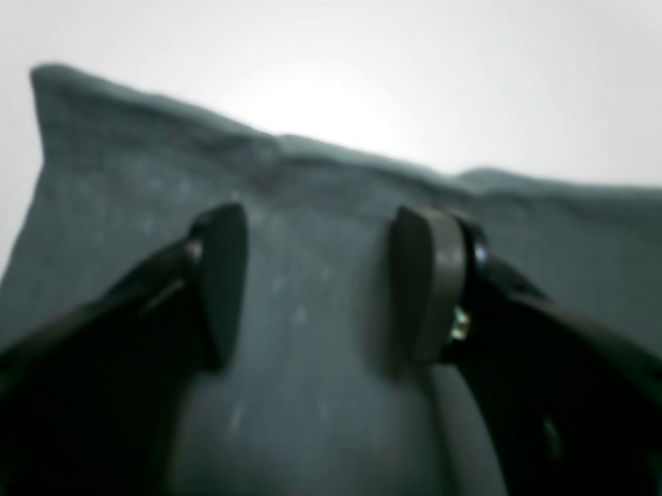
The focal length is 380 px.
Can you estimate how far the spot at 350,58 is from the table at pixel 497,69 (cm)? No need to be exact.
5 centimeters.
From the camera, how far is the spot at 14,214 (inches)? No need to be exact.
4 inches.
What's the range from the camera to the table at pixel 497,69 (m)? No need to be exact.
0.13 meters.
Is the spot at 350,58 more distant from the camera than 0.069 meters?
Yes.
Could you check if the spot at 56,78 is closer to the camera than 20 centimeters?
Yes.
